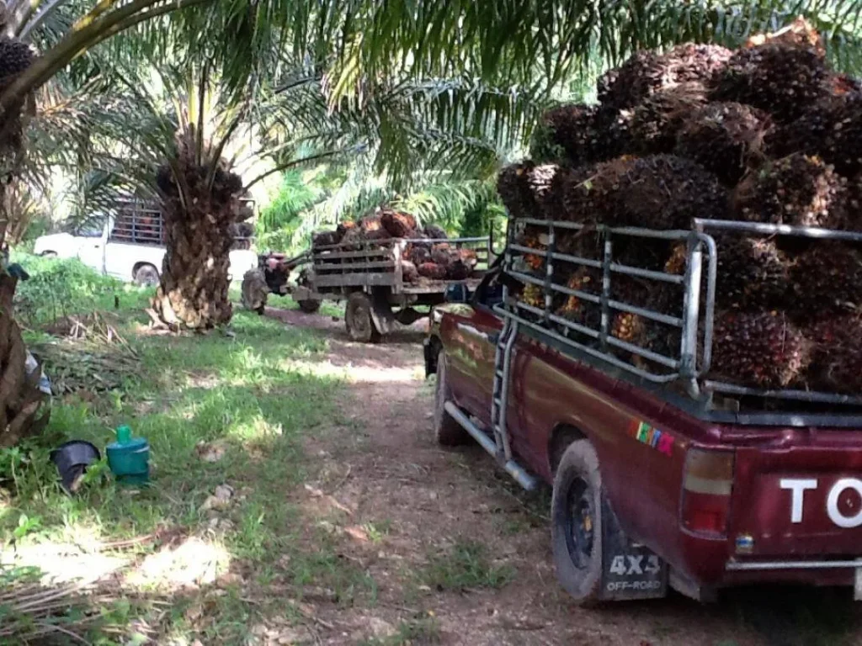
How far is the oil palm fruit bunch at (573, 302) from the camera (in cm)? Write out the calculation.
Edge pixels: (580, 267), (580, 322)
Real size ≈ 27.3 cm
Size in the image = 322 - 267 = 55 px
Focal length ≈ 870 px
Distance = focal length * real size / size in the image = 870 * 27.3 / 55 = 431.8 cm
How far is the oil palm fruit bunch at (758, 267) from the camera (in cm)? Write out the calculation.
Edge pixels: (717, 271), (790, 271)
Real size ≈ 27.5 cm
Size in the image = 790 - 717 = 73 px
Distance = focal length * real size / size in the image = 870 * 27.5 / 73 = 327.7 cm
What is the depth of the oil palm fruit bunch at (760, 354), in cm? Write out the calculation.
Edge pixels: (712, 348), (811, 348)
Real size ≈ 36.3 cm
Size in the image = 811 - 712 = 99 px
Distance = focal length * real size / size in the image = 870 * 36.3 / 99 = 319.0 cm
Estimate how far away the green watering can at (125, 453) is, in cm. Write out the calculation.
Edge pixels: (127, 425), (127, 482)
Real size ≈ 35.4 cm
Size in the image = 482 - 425 = 57 px
Distance = focal length * real size / size in the image = 870 * 35.4 / 57 = 540.3 cm
